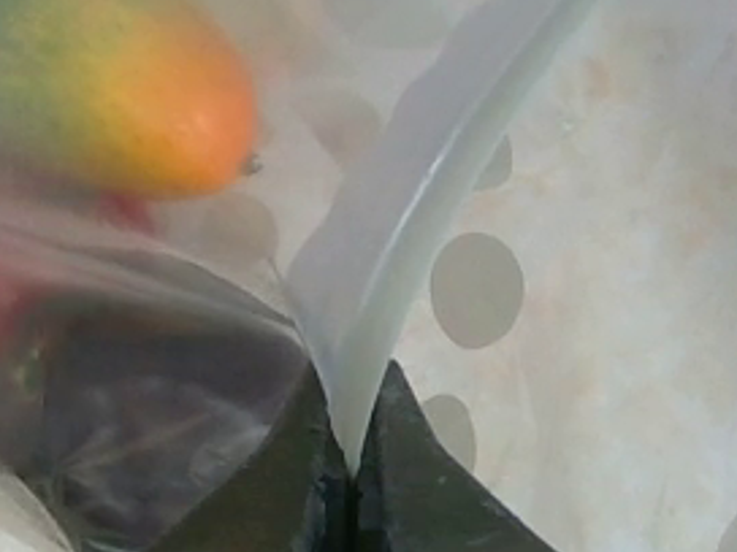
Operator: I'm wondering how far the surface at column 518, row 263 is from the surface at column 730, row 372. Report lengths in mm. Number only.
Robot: 119
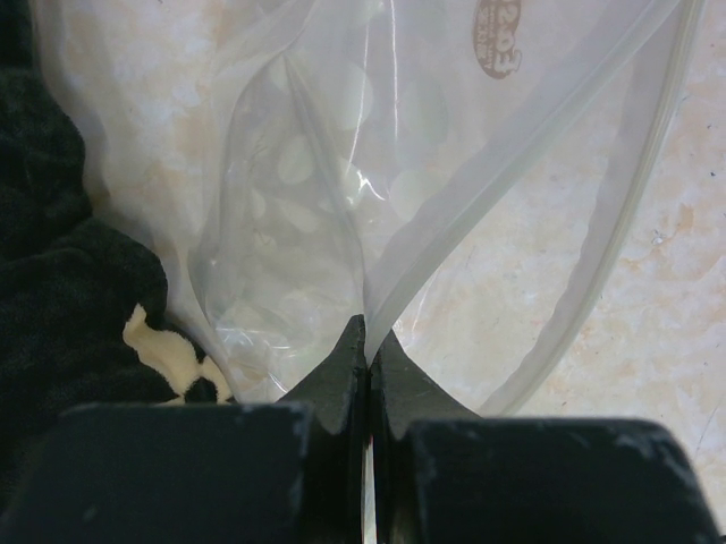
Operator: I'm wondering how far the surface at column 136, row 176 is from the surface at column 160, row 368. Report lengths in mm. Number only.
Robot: 144
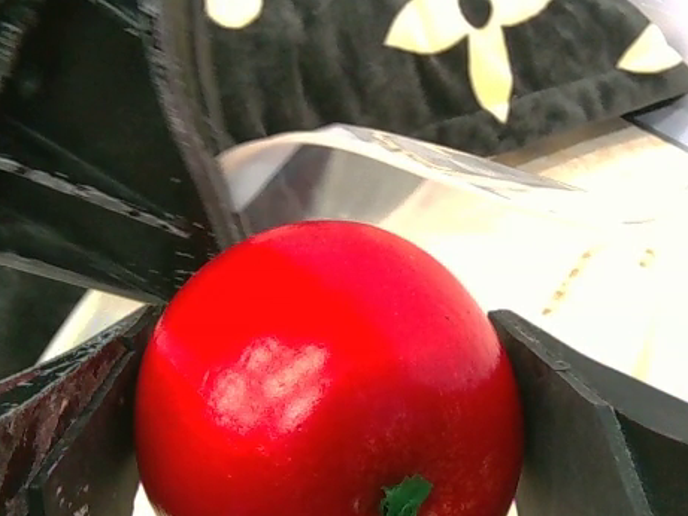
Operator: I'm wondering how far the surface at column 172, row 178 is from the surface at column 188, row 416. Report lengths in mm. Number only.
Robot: 59
